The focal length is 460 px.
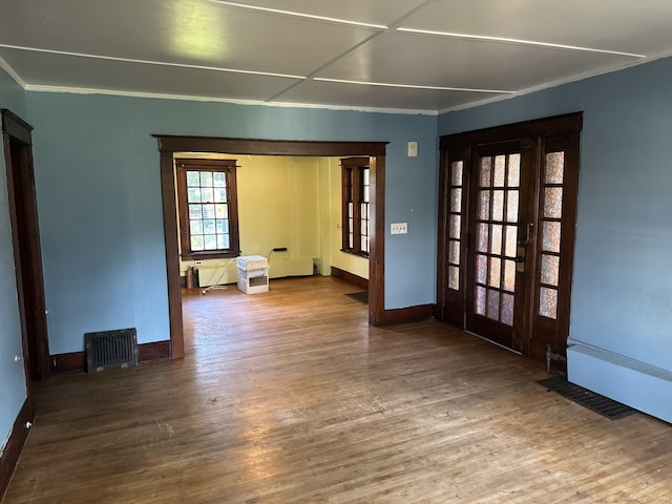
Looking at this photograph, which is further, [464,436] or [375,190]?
[375,190]

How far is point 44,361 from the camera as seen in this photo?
4.09 m

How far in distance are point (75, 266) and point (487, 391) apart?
3.77 m

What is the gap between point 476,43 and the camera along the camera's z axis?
284 centimetres

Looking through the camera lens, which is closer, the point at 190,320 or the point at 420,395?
the point at 420,395

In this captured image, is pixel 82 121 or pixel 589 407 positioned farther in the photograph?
pixel 82 121

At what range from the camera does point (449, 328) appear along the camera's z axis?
17.9 feet

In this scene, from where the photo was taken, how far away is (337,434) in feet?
10.3

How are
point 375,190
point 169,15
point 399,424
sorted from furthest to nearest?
point 375,190, point 399,424, point 169,15

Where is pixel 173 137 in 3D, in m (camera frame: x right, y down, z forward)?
(-1.54, -1.09, 4.38)

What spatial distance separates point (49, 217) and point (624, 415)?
4886 millimetres

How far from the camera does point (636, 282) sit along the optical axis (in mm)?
3459

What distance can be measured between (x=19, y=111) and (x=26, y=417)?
2.33 meters

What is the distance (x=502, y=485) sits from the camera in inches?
102

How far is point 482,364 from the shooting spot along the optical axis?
4344 mm

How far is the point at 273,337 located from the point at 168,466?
2468 millimetres

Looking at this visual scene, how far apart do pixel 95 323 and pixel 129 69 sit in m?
2.32

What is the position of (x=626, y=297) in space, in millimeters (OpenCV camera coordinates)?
(2219, 349, 3535)

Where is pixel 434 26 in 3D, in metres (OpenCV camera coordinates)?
(0.54, -1.24, 2.54)

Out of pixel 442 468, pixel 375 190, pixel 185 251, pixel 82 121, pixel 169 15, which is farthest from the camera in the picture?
pixel 185 251

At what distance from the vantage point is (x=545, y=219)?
4184 millimetres

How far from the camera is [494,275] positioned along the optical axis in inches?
191

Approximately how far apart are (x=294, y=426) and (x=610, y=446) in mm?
2069
